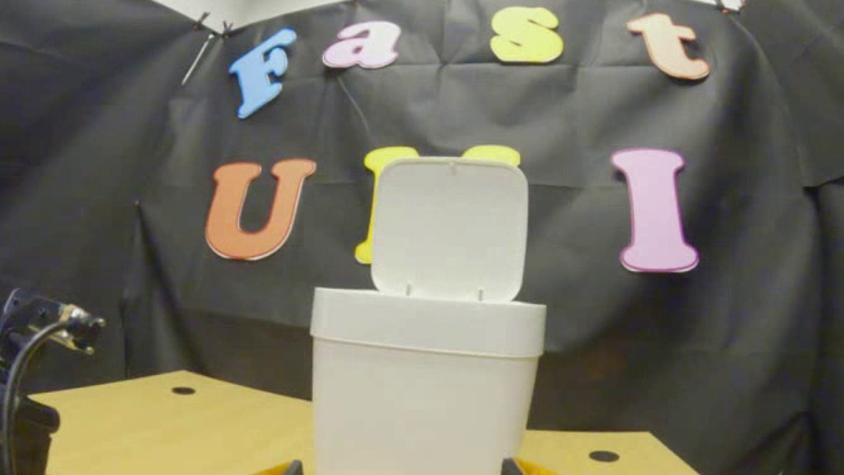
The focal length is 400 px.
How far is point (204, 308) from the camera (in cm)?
92.6
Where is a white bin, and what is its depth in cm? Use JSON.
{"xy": [430, 345], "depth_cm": 29.9}
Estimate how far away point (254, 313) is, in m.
0.895
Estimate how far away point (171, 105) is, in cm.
99.0
